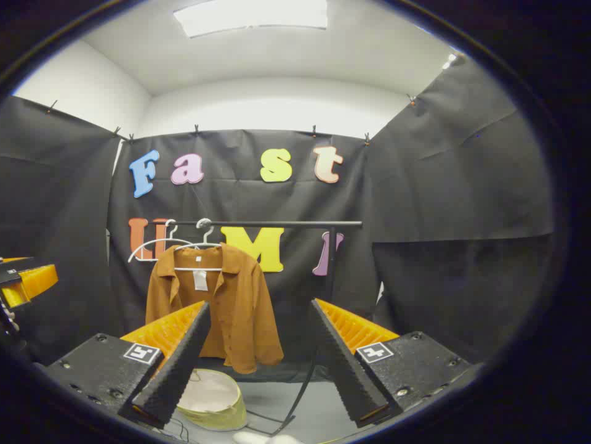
Q: What's the range from the camera to the surface at 316,133? Reply in plain English.
A: Close to 48.8 inches.
Q: Say whether the surface at 270,370 sits closer to the lens than the shirt does.
A: no
Q: How far from the camera would you say the surface at 260,374 is? Reply in plain English.
A: 37.5 inches.
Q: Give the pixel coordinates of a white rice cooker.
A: No white rice cooker in view, so I can't say.
